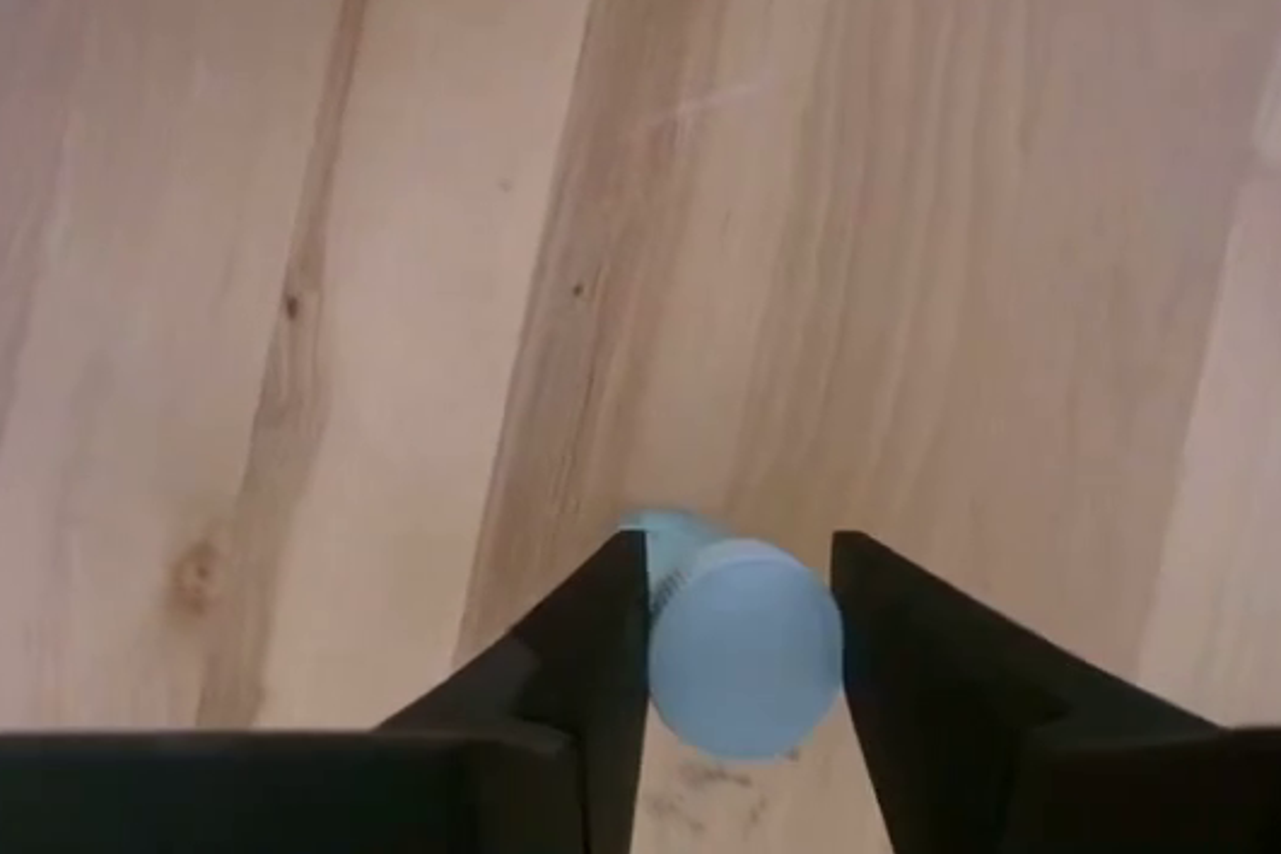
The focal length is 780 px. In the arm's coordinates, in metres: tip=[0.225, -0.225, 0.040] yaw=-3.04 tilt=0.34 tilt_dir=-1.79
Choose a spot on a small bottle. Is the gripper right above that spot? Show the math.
Small bottle: at (746, 618)
Spot straight below the gripper: (736, 570)
Offset right in the image ≈ 0.000 m
Offset up in the image ≈ -0.004 m
Image right, in the arm's axes = (cos(yaw), sin(yaw)) = (cos(-3.04), sin(-3.04)) = (-0.995, -0.101)
Image up, in the arm's axes = (-sin(yaw), cos(yaw)) = (0.101, -0.995)
Move = offset right × image right + offset up × image up = 0.000 × (-0.995, -0.101) + (-0.004) × (0.101, -0.995) = (0.000, 0.004) m
New position = tip + move = (0.225, -0.225) + (0.000, 0.004) = (0.225, -0.221) m
Length of the move = √(0.000² + 0.004²) = 0.004 m
Lined up (within 0.02 m)? 0.004 < 0.02, so yes
